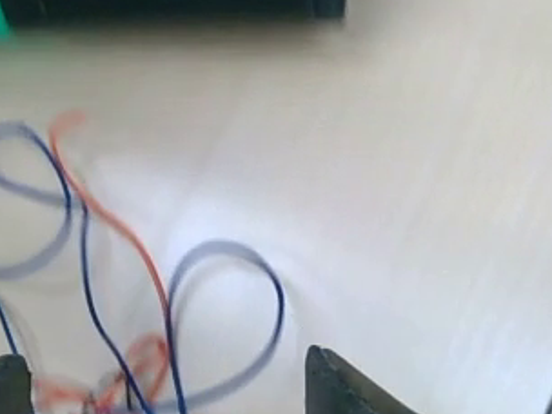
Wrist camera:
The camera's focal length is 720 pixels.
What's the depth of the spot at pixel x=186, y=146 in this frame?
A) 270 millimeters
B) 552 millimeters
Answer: A) 270 millimeters
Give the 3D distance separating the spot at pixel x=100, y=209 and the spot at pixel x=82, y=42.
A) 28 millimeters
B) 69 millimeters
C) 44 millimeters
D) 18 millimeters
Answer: B) 69 millimeters
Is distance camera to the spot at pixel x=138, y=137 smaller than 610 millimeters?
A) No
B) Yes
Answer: B) Yes
